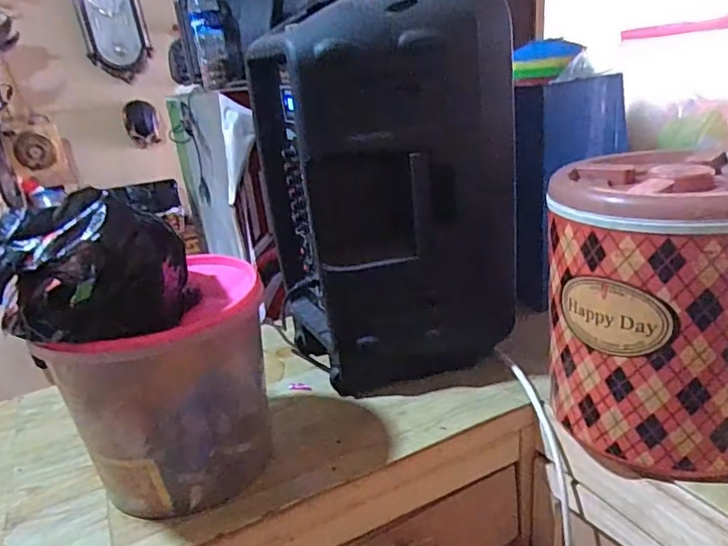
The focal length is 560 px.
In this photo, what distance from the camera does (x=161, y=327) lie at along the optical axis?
596 millimetres

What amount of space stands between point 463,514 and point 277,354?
16.95 inches

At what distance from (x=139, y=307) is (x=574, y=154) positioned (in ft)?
2.745

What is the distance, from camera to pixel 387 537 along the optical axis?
2.359ft

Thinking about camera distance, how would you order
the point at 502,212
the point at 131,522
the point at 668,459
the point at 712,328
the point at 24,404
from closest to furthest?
the point at 712,328 → the point at 668,459 → the point at 131,522 → the point at 502,212 → the point at 24,404

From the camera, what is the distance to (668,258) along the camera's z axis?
53.9 cm

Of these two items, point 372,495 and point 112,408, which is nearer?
point 112,408

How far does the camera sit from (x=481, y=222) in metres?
0.812

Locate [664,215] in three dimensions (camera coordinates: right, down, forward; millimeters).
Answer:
(297, -56, 555)

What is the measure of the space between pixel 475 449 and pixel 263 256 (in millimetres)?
735

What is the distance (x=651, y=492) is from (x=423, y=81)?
560mm

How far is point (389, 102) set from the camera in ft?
2.419

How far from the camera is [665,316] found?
55.8cm

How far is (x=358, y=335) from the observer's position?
815mm

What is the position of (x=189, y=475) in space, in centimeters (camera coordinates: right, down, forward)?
(-20.3, 23.6, 65.3)

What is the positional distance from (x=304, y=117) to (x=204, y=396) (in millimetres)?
377

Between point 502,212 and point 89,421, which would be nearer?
point 89,421

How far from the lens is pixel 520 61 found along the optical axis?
3.680 feet

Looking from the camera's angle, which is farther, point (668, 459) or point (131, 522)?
point (131, 522)

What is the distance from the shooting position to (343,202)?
30.49 inches

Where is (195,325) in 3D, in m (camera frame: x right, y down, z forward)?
(-0.187, 0.058, 0.626)

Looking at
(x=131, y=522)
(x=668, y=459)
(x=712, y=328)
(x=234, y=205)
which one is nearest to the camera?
(x=712, y=328)

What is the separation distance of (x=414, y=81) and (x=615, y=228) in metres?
0.317
